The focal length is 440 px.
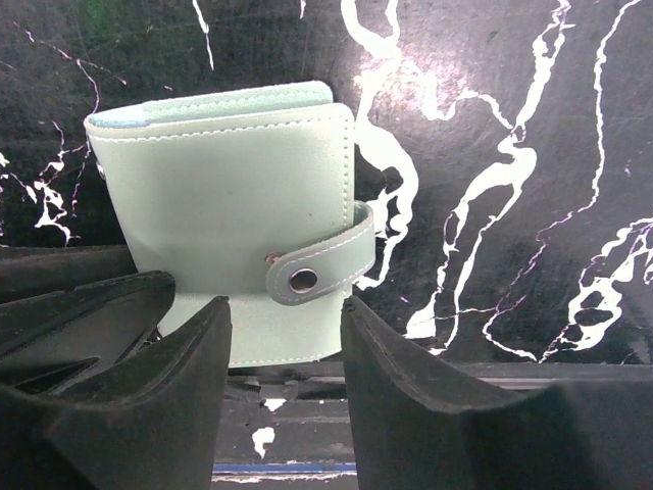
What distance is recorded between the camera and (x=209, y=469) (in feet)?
0.366

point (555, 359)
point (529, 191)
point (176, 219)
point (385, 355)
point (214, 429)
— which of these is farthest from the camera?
point (555, 359)

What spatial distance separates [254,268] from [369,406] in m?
0.068

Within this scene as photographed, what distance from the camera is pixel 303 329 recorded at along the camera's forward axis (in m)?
0.170

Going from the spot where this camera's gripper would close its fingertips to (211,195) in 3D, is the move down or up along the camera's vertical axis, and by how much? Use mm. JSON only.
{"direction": "up", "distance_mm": 36}

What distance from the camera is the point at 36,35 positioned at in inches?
4.70

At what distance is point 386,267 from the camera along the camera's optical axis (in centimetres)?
18.0

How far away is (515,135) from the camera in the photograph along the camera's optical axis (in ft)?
0.500

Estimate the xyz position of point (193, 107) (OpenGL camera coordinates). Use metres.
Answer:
(-0.041, 0.042, -0.132)

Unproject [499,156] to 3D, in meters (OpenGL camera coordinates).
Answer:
(0.059, 0.030, -0.157)

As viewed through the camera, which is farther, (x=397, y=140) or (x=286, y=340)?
(x=286, y=340)

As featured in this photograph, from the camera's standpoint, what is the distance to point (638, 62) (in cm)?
14.3

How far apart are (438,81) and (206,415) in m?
0.117

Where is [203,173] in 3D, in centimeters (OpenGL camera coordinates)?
(-3.7, 2.2, -13.1)

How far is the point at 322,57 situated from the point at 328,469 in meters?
0.231

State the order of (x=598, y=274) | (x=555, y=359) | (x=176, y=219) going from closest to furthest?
(x=176, y=219), (x=598, y=274), (x=555, y=359)

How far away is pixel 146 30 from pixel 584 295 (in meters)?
0.197

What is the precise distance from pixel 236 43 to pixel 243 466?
0.232 meters

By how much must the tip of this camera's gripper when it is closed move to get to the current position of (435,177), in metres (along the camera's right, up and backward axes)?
(0.052, 0.044, -0.010)

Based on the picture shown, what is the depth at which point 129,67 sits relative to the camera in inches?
5.01

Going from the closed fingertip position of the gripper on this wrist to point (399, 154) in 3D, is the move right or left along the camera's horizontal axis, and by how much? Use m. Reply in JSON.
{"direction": "right", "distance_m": 0.038}

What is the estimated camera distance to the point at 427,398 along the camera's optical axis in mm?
69

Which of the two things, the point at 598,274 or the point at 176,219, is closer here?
the point at 176,219

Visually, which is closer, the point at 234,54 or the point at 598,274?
the point at 234,54

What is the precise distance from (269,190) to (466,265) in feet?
0.299

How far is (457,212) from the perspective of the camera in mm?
168

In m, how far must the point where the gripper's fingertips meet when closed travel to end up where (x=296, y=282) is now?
0.009
